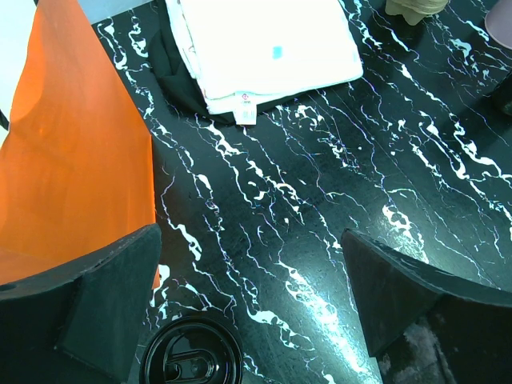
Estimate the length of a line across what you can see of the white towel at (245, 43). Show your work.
Actual size ~ 25.8 cm
Edge pixels: (183, 59), (345, 18)
Size in the image = sqrt((345 - 183)**2 + (59 - 18)**2) = 167 px
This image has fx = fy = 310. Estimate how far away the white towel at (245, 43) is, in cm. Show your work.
Depth = focal length * actual size / size in the image = 310 * 25.8 / 167 = 47.9 cm
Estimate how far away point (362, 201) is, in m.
0.424
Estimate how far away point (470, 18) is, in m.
0.553
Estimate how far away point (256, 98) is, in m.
0.448
